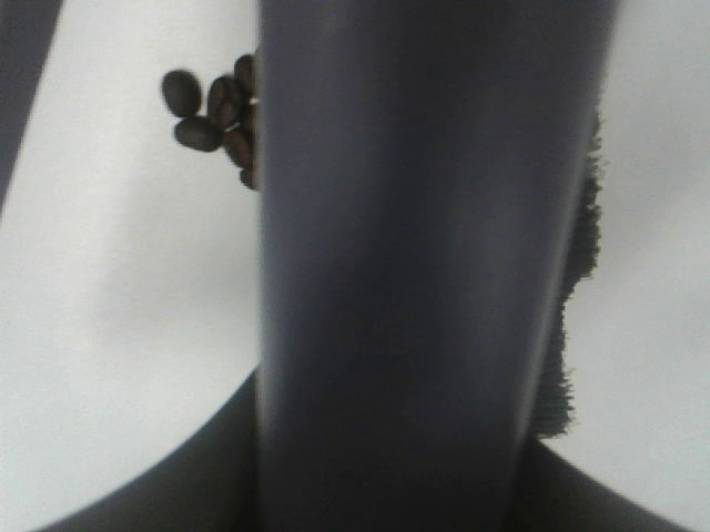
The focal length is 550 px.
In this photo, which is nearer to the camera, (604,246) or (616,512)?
(616,512)

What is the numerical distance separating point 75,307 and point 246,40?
0.074 metres

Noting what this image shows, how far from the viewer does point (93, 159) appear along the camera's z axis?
117mm

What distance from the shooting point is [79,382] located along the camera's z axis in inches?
5.56

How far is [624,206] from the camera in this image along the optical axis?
131 millimetres

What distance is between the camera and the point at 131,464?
0.504ft

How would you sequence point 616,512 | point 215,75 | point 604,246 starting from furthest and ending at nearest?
1. point 604,246
2. point 215,75
3. point 616,512

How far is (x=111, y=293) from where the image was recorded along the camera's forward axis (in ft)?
0.431

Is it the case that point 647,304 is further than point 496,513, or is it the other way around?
point 647,304

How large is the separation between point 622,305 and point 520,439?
7.5 cm

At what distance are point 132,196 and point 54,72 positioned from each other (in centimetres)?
2.8

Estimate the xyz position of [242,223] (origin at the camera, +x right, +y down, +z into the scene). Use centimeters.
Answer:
(-2.6, -0.5, 12.6)

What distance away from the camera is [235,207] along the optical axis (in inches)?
4.88

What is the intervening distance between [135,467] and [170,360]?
0.037 m

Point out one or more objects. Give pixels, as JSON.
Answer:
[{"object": "black bristles", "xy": [587, 222]}]

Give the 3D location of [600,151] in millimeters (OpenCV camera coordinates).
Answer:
(55, -21, 125)

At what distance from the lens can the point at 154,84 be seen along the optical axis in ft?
0.369

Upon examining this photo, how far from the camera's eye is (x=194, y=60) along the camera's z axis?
0.111 m
